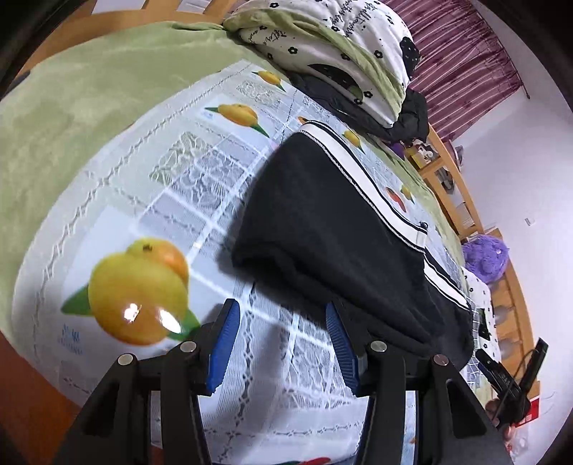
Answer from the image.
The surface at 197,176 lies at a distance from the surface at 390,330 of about 20 cm.
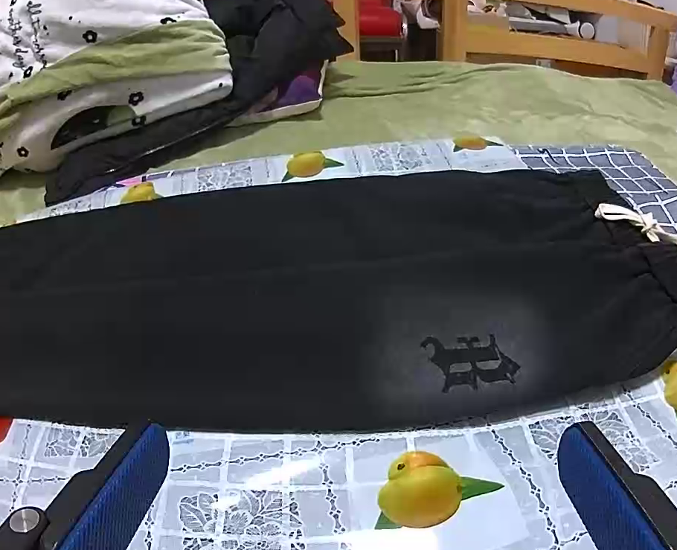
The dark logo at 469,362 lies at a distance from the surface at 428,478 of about 10 cm.
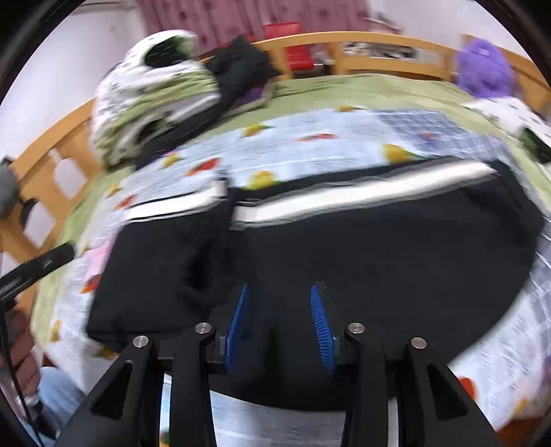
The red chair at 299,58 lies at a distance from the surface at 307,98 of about 120 cm.
